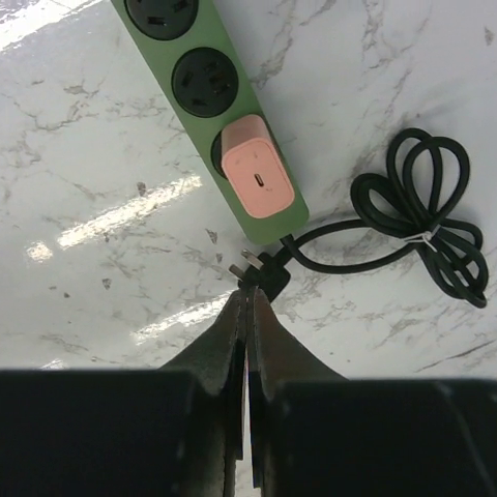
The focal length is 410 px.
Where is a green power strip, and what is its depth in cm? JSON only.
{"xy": [188, 25], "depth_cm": 20.8}
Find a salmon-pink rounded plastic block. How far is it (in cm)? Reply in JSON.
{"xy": [253, 168], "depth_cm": 20.3}
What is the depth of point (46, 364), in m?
0.349
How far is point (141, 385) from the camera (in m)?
0.034
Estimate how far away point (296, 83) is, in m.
0.259
